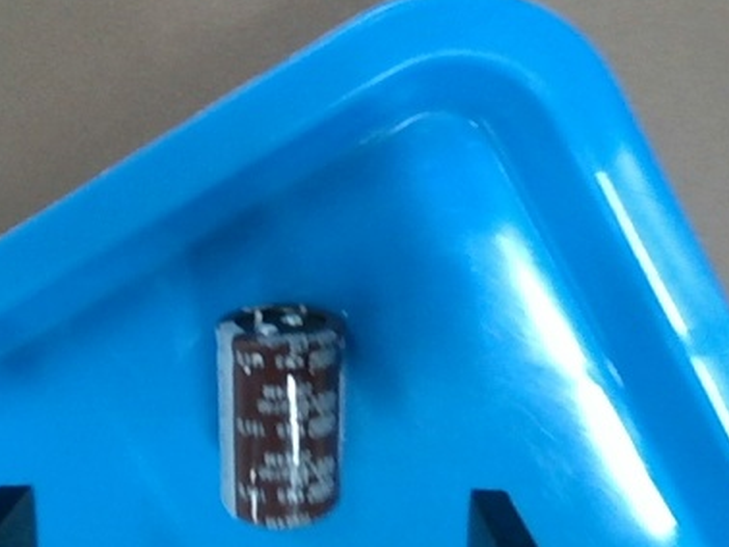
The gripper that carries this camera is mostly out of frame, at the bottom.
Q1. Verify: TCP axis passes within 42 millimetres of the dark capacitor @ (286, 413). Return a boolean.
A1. true

